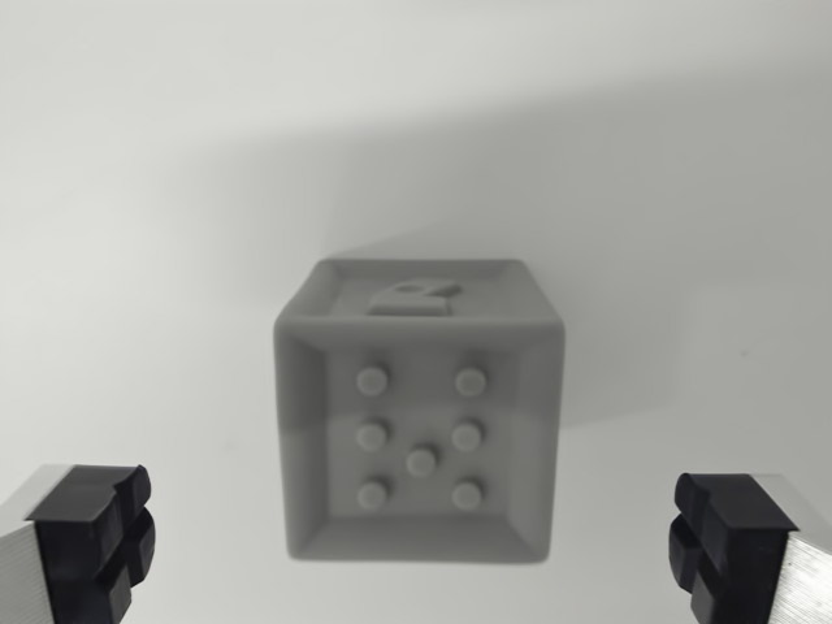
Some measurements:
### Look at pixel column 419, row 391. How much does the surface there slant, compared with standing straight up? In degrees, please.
85

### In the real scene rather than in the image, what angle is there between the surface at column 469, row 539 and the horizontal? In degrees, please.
38

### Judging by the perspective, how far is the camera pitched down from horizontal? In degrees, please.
74

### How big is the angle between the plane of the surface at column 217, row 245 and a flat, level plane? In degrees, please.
0

